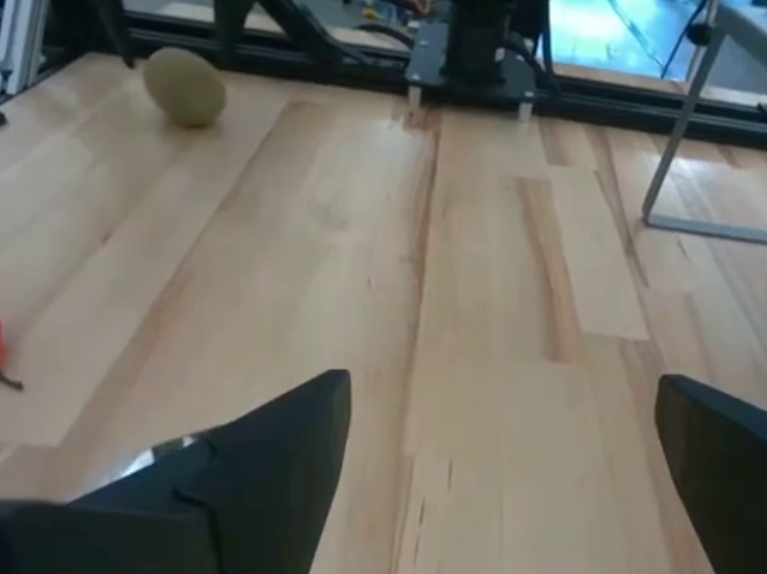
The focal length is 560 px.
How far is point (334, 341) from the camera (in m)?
0.290
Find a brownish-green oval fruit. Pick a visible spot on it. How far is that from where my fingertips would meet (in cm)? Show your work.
Where the fingertips would meet: pixel (514, 393), depth: about 10.9 cm
Brownish-green oval fruit: pixel (184, 86), depth: about 41.2 cm
Forward = object depth - fingertip depth = 41.2 - 10.9 = 30.3 cm
Right of the fingertips: about -21.5 cm
Down from the fingertips: about -17.6 cm
Total distance = sqrt(forward^2 + right^2 + down^2) = sqrt(30.3^2 + (-21.5)^2 + (-17.6)^2) = 41.1 cm
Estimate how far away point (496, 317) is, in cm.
32.2
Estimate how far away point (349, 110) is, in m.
0.503
